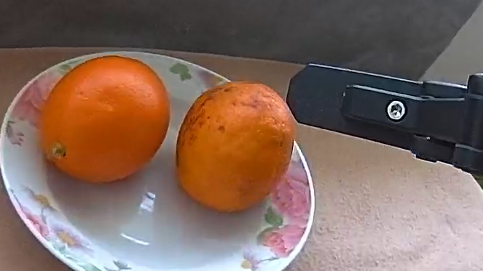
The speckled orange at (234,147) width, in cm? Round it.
6cm.

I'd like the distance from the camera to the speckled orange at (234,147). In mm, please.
219mm.

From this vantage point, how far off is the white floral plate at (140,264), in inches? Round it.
8in.

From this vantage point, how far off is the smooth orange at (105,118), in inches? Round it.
8in.

